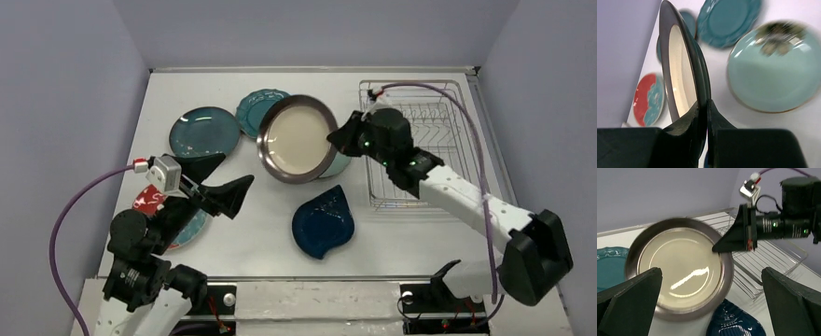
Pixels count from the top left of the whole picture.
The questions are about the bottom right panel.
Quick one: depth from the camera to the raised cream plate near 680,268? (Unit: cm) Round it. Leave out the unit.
40
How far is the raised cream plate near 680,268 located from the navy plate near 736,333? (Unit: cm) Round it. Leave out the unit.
22
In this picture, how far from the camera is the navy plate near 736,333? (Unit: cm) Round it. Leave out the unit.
45
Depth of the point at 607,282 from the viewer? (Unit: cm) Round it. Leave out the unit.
52
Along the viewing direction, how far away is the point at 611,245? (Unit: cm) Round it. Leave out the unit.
65
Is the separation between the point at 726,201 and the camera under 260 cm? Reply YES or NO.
YES
